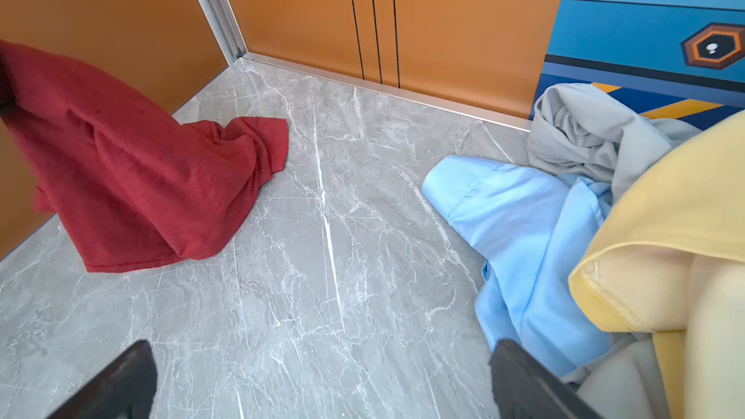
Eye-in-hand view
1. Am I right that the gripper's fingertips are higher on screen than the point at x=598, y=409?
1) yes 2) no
1) yes
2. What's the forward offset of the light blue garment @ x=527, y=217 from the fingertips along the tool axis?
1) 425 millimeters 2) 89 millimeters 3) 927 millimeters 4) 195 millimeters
4) 195 millimeters
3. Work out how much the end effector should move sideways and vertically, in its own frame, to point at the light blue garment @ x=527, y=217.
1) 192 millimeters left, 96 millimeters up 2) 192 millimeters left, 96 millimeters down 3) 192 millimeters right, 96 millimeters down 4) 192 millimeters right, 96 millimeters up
3) 192 millimeters right, 96 millimeters down
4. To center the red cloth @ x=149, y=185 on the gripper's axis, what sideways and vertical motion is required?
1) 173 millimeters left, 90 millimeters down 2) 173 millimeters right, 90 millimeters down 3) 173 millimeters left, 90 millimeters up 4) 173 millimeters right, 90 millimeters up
1) 173 millimeters left, 90 millimeters down
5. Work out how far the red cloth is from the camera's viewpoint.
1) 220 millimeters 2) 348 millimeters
2) 348 millimeters
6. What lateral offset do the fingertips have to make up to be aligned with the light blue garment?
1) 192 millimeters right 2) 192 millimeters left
1) 192 millimeters right
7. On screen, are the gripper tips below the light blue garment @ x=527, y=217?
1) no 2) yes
2) yes
